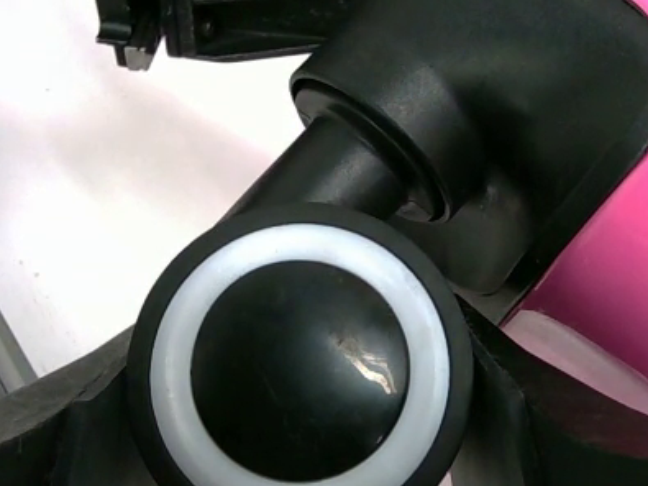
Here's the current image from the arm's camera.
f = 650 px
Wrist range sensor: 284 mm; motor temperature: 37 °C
Between the point seen at (301, 393) and the spot at pixel (489, 312), which is nearer the lens? Answer: That would be the point seen at (301, 393).
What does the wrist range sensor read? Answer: The wrist range sensor reads 284 mm.
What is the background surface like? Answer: It is a bright, mostly plain white surface.
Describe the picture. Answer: A close-up shows a round black part with a pale ring around its glossy dark center, with other black parts behind it and bright pink at the right.
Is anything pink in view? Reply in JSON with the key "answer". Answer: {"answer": "yes"}
